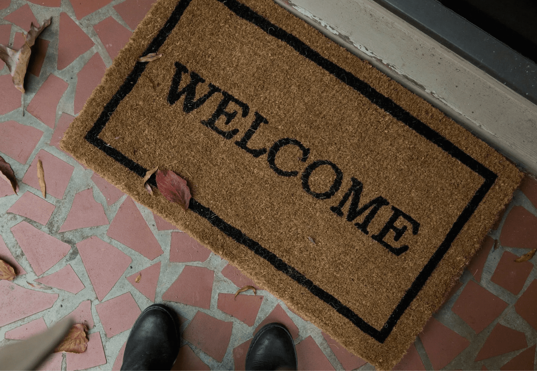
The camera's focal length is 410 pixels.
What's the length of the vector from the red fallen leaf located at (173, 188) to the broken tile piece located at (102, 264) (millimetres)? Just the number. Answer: 205
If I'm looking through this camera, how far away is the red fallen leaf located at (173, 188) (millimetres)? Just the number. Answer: 753
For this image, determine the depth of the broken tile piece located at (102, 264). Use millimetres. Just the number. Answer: 778
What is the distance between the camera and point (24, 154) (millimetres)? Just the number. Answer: 780
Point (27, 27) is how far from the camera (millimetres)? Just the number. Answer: 786
